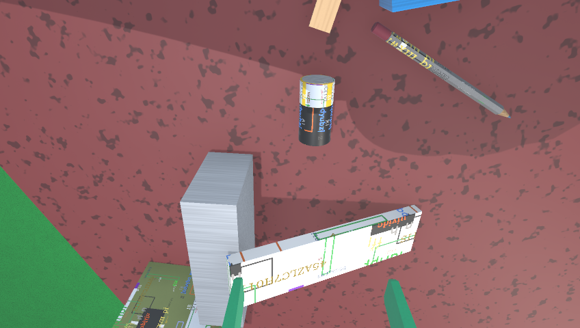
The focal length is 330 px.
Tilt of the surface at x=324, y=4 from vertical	90 deg
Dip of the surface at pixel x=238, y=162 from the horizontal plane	90 deg
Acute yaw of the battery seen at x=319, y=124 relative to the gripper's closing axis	90 deg
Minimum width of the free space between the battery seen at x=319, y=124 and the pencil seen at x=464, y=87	4 cm
